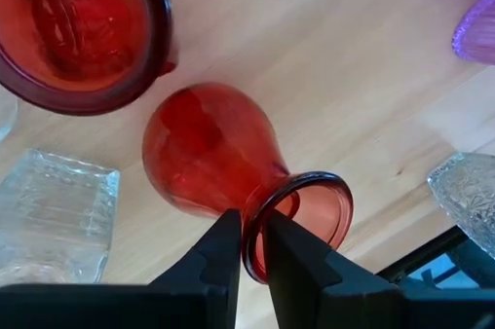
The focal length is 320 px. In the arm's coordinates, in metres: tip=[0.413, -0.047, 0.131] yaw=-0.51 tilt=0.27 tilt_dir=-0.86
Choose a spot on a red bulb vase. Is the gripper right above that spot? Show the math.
Red bulb vase: pixel (217, 158)
Where the gripper would land: (198, 133)
Offset right in the image ≈ -0.004 m
Offset up in the image ≈ 0.011 m, ignoring height (the point only appears below the landing spot because of the viewpoint)
Image right, in the arm's axes = (cos(yaw), sin(yaw)) = (cos(-0.51), sin(-0.51)) = (0.873, -0.488)
Image up, in the arm's axes = (-sin(yaw), cos(yaw)) = (0.488, 0.873)
Move = offset right × image right + offset up × image up = -0.004 × (0.873, -0.488) + 0.011 × (0.488, 0.873) = (0.002, 0.012) m
Target = tip + move = (0.413, -0.047) + (0.002, 0.012) = (0.415, -0.035) m
Distance to move = √(0.002² + 0.012²) = 0.012 m
Lined up (within 0.02 m)? 0.012 < 0.02, so yes
